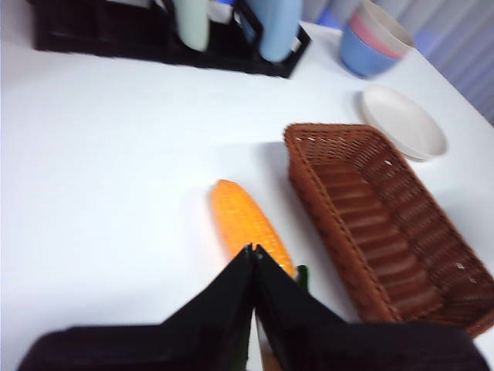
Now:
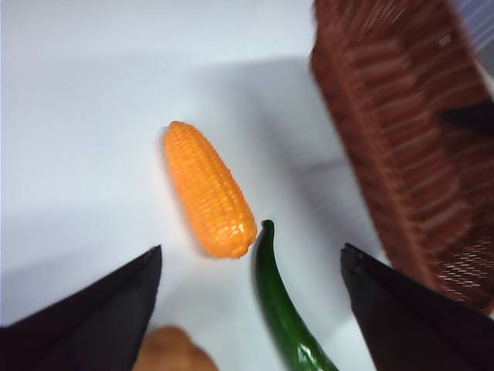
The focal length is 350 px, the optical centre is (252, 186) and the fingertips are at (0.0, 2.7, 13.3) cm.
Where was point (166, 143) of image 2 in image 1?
[213, 197]
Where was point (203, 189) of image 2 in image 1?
[246, 234]
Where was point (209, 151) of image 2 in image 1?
[251, 202]
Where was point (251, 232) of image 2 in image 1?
[289, 271]
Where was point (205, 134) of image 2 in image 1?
[243, 190]
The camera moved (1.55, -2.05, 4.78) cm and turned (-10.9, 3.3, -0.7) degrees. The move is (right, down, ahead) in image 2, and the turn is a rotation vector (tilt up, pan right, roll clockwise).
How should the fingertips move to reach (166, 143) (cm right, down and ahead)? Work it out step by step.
Same point in image 1: (213, 197)
Lens distortion: small
Without the rotation = (213, 197) rotated by (10.9, -3.3, 0.7) degrees = (192, 129)
Parallax in x = 192 - 166 = 26 px
Pixels from centre = 192 - 252 = -60 px
Depth = (focal length * move right - pixels from centre * move ahead) / parallax = (350 * 1.55 - (-60) * 4.78) / 26 = (542.5 - (-286.8)) / 26 = 829.3 / 26 = 31.9 cm
Right of the camera = (x - centre x) * depth / focal length = (166 - 252) * 31.9 / 350 = -7.8 cm
Down from the camera = (y - centre y) * depth / focal length = (143 - 186) * 31.9 / 350 = -3.9 cm
From the fingertips = (right, down, depth) - fingertips = (-7.8, -3.9, 31.9) - (0.0, 2.7, 13.3) = (-7.8, -6.6, 18.6) cm
Between the fingers? no
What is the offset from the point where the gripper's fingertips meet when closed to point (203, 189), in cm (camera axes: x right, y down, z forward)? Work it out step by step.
Same point in image 1: (246, 234)
Lens distortion: small
Without the rotation = (246, 234) rotated by (10.9, -3.3, 0.7) degrees = (226, 167)
Parallax in x = 226 - 203 = 23 px
Pixels from centre = 226 - 252 = -26 px
Depth = (focal length * move right - pixels from centre * move ahead) / parallax = (350 * 1.55 - (-26) * 4.78) / 23 = (542.5 - (-124.28)) / 23 = 666.78 / 23 = 29.0 cm
Right of the camera = (x - centre x) * depth / focal length = (203 - 252) * 29.0 / 350 = -4.1 cm
Down from the camera = (y - centre y) * depth / focal length = (189 - 186) * 29.0 / 350 = 0.2 cm
From the fingertips = (right, down, depth) - fingertips = (-4.1, 0.2, 29.0) - (0.0, 2.7, 13.3) = (-4.1, -2.5, 15.7) cm
Between the fingers? no
